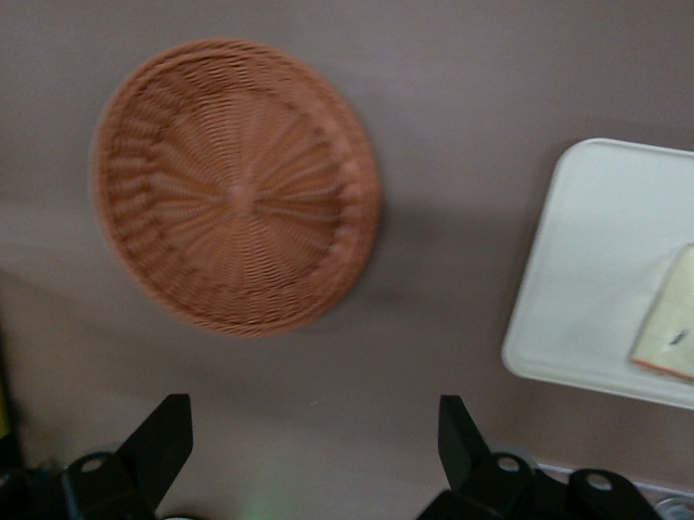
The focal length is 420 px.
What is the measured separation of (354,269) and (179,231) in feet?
0.687

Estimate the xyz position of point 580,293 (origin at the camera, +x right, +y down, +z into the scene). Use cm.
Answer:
(24.8, 2.9, 44.9)

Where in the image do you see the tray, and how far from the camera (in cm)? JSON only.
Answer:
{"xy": [607, 261], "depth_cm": 43.6}

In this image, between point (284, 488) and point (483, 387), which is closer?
point (483, 387)

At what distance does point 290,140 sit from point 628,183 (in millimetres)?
339

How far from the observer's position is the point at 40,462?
642mm

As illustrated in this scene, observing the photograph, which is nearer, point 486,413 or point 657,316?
point 657,316

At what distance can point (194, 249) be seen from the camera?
481mm

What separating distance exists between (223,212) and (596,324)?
42.7 centimetres

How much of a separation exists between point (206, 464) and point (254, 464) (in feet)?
0.237

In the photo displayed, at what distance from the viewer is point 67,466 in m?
0.637

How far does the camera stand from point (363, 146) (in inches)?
15.29

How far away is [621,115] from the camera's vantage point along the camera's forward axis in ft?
1.301

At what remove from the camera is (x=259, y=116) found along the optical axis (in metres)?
0.429

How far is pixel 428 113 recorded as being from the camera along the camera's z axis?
41.9cm

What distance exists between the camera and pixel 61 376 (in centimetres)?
58.5

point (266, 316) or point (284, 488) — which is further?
point (284, 488)

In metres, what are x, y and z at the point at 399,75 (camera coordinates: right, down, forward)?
(0.049, -0.187, 0.411)
